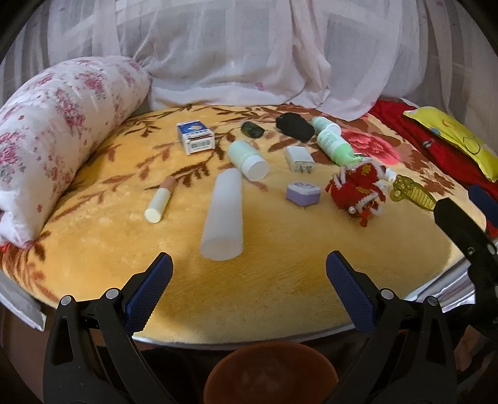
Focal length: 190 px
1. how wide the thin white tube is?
approximately 28 mm
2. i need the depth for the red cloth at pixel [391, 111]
approximately 508 mm
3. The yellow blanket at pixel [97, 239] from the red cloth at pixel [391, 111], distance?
approximately 855 mm
